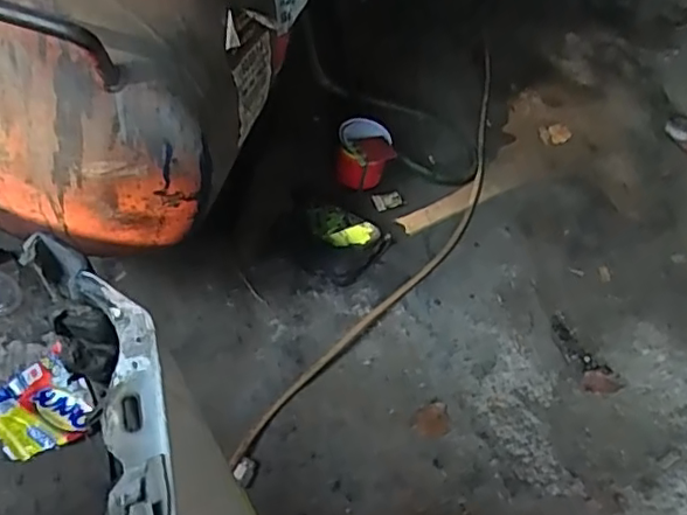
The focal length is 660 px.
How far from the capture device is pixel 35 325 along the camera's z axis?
2.354 ft

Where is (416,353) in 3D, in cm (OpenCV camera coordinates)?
(8.7, 11.4, 78.2)

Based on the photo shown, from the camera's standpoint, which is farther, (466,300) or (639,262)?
(639,262)

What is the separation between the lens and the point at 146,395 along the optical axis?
0.181m

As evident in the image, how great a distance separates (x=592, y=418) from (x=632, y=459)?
0.190 feet

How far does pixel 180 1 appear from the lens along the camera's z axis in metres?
0.473

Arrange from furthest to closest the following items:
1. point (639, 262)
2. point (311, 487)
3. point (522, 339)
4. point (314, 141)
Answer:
point (314, 141) > point (639, 262) > point (522, 339) > point (311, 487)

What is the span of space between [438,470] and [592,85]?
776 mm

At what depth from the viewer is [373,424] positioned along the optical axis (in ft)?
2.378

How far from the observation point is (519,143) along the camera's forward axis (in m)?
1.038

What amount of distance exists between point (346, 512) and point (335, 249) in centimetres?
30.6

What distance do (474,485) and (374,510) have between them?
11.0 centimetres

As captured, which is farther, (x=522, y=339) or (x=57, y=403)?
(x=522, y=339)

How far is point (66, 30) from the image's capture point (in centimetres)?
37.8

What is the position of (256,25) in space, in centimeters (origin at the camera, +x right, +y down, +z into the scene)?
(-7.5, -20.0, 56.0)

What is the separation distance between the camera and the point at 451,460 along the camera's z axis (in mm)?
706

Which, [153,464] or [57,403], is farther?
[57,403]

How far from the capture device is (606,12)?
1411 mm

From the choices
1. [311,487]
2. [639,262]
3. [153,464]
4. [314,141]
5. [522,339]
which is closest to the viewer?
[153,464]

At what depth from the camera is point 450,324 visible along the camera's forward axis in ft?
2.621

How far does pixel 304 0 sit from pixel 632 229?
595 millimetres

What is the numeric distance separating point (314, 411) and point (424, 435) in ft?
0.404

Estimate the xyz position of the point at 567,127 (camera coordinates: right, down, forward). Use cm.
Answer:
(36.8, -21.3, 108.3)
